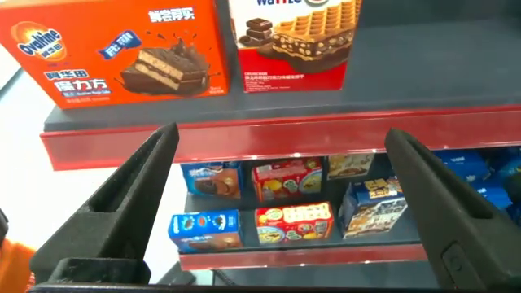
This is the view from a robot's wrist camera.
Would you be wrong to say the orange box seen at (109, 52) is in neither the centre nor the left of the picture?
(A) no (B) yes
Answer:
(B)
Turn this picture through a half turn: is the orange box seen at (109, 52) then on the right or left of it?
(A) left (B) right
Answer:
(B)
